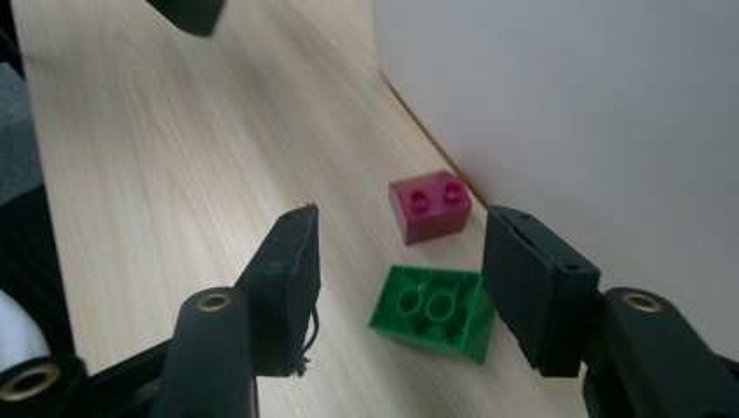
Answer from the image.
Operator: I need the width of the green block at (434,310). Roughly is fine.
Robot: approx. 3 centimetres
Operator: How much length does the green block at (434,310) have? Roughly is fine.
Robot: approx. 5 centimetres
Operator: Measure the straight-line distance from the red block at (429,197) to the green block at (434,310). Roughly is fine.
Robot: approx. 5 centimetres
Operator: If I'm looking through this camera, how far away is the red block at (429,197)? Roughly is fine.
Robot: approx. 17 centimetres
